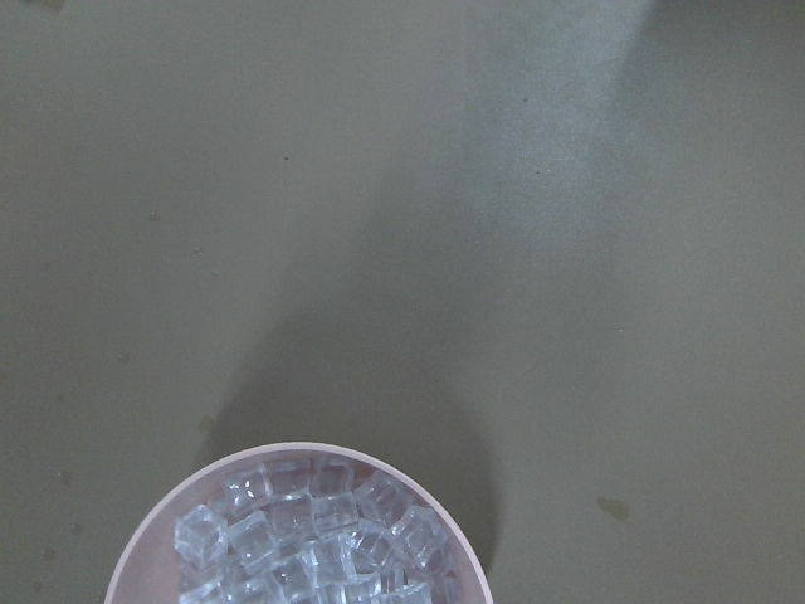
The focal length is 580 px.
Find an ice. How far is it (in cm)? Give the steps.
Location: (199, 531)
Edges: (185, 514), (218, 560)
Span in the image = √((218 - 185)² + (560 - 514)²) = 57 px
Actual span ≈ 3.3 cm
Depth = focal length × actual span / span in the image = 580 × 3.3 / 57 = 33.6 cm
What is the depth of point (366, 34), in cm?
42.4
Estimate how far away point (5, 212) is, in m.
0.415
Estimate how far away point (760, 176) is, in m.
0.404
